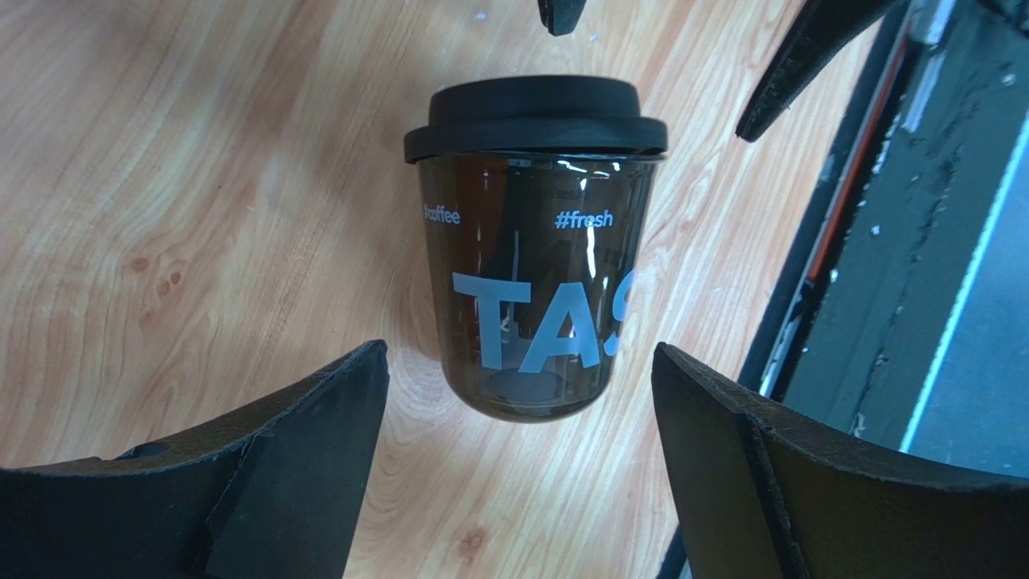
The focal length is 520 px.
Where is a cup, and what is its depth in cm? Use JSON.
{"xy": [537, 149], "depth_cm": 14.1}
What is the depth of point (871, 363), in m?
0.33
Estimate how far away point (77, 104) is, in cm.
16.8
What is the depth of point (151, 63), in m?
0.17
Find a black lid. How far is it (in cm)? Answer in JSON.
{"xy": [519, 113], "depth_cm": 14.6}
